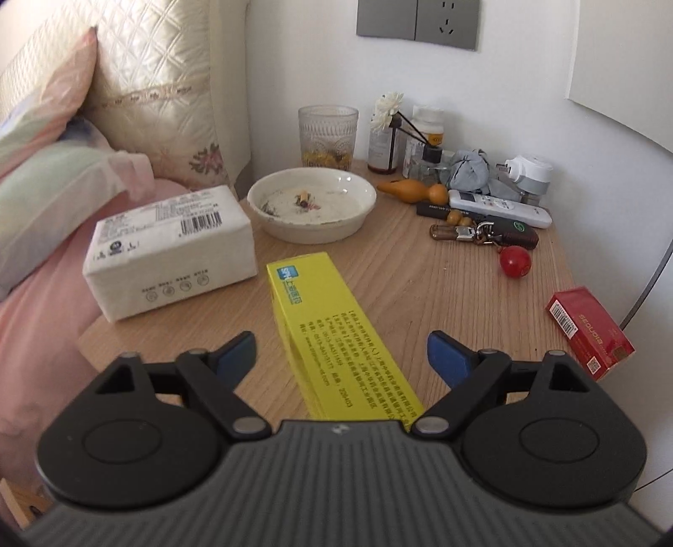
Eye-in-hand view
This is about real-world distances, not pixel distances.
[request] What is the distance between point column 200, row 376 and point column 88, row 133, measured point to point?
[reply] Measured in 3D, the distance from point column 200, row 376 to point column 88, row 133 is 61.5 centimetres.
[request] What is the distance between point column 402, row 306 and point column 279, row 47, measured point to point?
[reply] Measured in 3D, the distance from point column 402, row 306 to point column 279, row 47 is 44.7 centimetres.
[request] What is the distance between point column 323, row 25 and point column 113, row 347, measured point to point?
[reply] Measured in 3D, the distance from point column 323, row 25 to point column 113, row 347 is 48.6 centimetres.
[request] depth of point column 323, row 25 relative to point column 402, row 306, how much more
[reply] The depth of point column 323, row 25 exceeds that of point column 402, row 306 by 14.0 centimetres.
[request] Check whether the distance from the camera to point column 200, row 376 is below 20 centimetres. True or false?
[reply] True.
[request] Estimate how far from the lens point column 183, row 104 is.
[reply] The estimated depth of point column 183, row 104 from the camera is 38.2 centimetres.
[request] Compare point column 279, row 47 with point column 113, row 347: which one is closer to the camera?
[reply] Of point column 279, row 47 and point column 113, row 347, nearest the camera position is point column 113, row 347.
